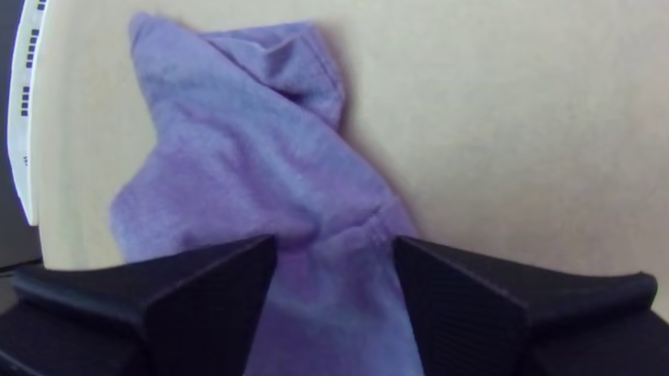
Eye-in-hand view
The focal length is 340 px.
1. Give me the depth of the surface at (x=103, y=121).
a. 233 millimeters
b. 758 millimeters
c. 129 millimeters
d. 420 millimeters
a
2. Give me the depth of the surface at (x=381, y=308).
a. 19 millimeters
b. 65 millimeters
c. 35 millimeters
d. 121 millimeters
d
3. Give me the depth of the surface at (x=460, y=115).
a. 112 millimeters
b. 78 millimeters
a
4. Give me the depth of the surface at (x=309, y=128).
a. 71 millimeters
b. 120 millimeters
b
